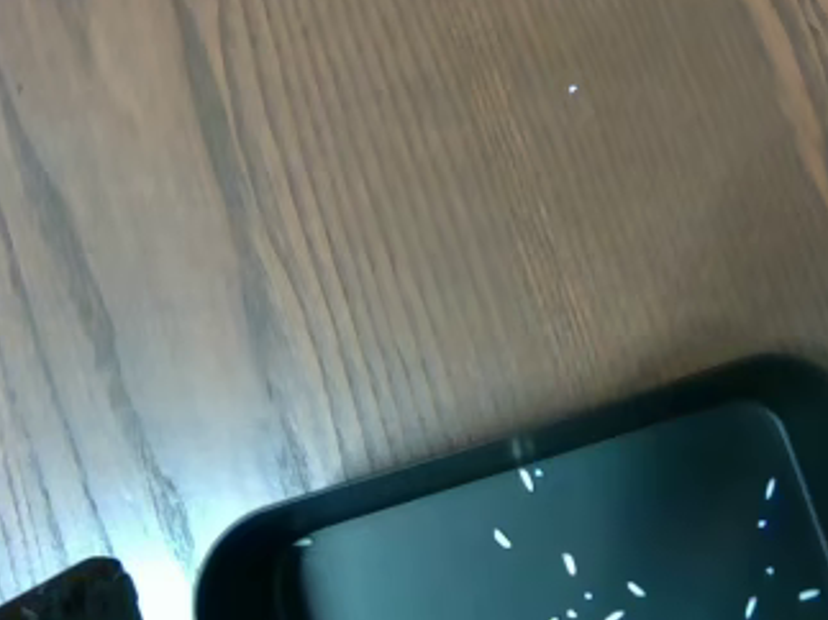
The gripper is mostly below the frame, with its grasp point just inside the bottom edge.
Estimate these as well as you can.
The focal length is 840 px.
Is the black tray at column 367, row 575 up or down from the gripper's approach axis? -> down
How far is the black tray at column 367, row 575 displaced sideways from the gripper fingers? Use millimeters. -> 46mm left
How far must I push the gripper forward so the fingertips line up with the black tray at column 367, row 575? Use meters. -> 0.124m
